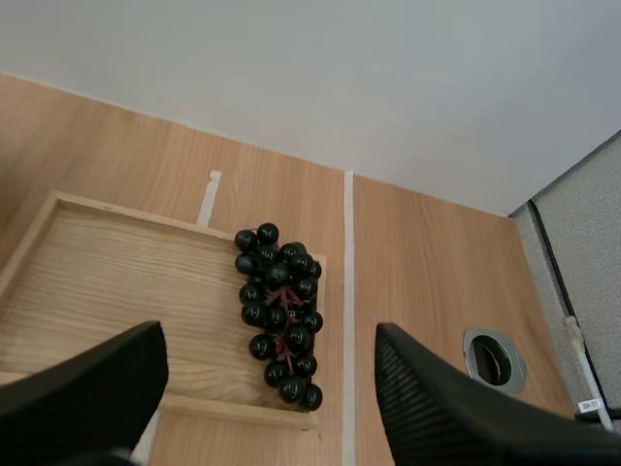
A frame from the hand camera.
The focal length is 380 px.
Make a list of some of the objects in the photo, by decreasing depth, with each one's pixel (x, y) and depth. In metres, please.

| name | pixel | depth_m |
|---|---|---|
| black grape bunch | [278, 297] | 0.329 |
| wooden tray | [84, 272] | 0.317 |

